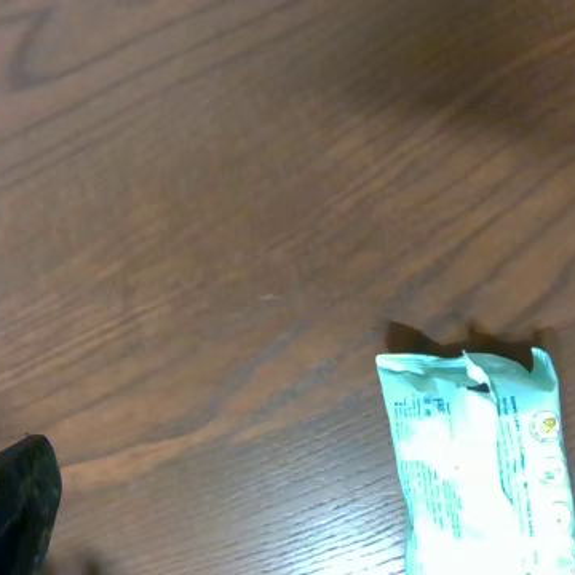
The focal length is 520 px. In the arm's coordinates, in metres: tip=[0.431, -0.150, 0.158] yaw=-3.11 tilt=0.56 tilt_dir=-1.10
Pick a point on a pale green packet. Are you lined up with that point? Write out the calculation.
Pale green packet: pixel (473, 408)
Spot straight below the gripper: (392, 385)
Error right in the picture: about 0.035 m
Error up in the picture: about -0.007 m
Picture right, in the arm's axes = (cos(yaw), sin(yaw)) = (cos(-3.11), sin(-3.11)) = (-1.000, -0.032)
Picture up, in the arm's axes = (-sin(yaw), cos(yaw)) = (0.032, -1.000)
Move = error right * picture right + error up * picture up = 0.035 * (-1.000, -0.032) + (-0.007) * (0.032, -1.000) = (-0.035, 0.006) m
Target = tip + move = (0.431, -0.150) + (-0.035, 0.006) = (0.396, -0.144) m
Length of the move = sqrt((-0.035)^2 + 0.006^2) = 0.036 m
Lined up (within 0.02 m)? 0.036 >= 0.02, so no
